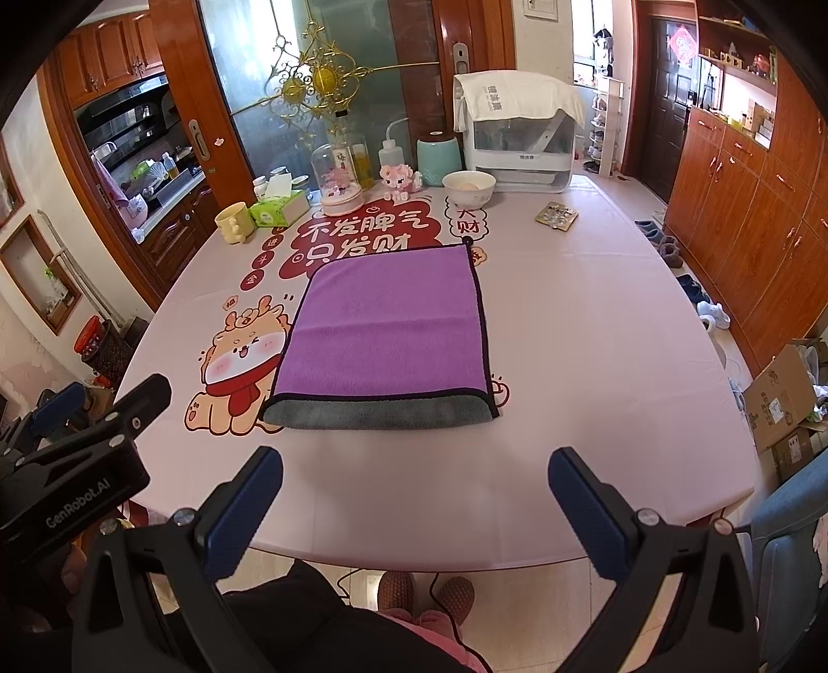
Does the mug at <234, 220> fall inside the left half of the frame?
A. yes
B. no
A.
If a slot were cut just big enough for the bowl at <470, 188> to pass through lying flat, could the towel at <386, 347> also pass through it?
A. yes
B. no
B.
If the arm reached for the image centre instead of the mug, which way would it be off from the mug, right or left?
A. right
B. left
A.
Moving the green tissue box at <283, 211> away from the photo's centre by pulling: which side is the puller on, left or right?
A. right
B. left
B.
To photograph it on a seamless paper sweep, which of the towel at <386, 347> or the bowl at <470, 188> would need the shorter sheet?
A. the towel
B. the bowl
B.
